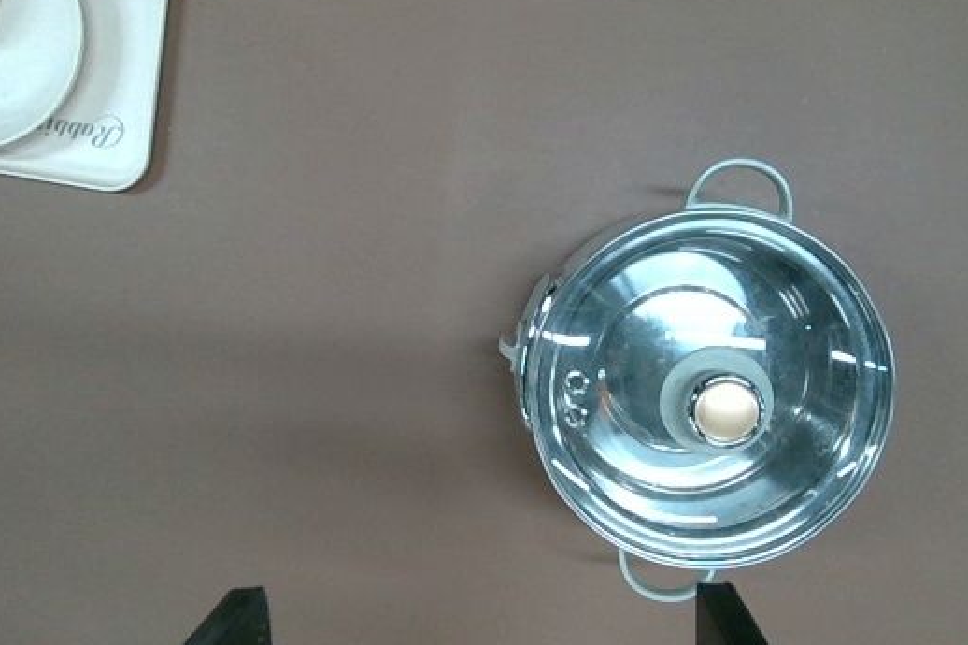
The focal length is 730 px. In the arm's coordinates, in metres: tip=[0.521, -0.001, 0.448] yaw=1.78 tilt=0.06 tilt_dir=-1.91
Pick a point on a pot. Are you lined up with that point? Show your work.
Pot: at (703, 358)
Where the gripper would land: (537, 381)
Error right in the picture ≈ 0.105 m
Error up in the picture ≈ 0.020 m
Picture right, in the arm's axes = (cos(yaw), sin(yaw)) = (cos(1.78), sin(1.78)) = (-0.208, 0.978)
Picture up, in the arm's axes = (-sin(yaw), cos(yaw)) = (-0.978, -0.208)
Move = error right × picture right + error up × picture up = 0.105 × (-0.208, 0.978) + 0.020 × (-0.978, -0.208) = (-0.041, 0.099) m
New position = tip + move = (0.521, -0.001) + (-0.041, 0.099) = (0.480, 0.098) m
Distance to move = √((-0.041)² + 0.099²) = 0.107 m
Lined up (within 0.02 m)? 0.107 ≥ 0.02, so no
